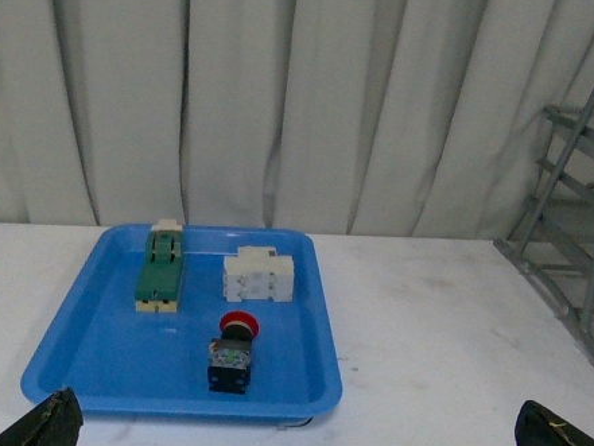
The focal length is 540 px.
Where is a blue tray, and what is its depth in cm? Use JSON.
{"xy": [127, 361], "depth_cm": 50.3}
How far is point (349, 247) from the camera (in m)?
0.714
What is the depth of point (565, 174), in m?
0.592
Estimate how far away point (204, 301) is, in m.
0.594
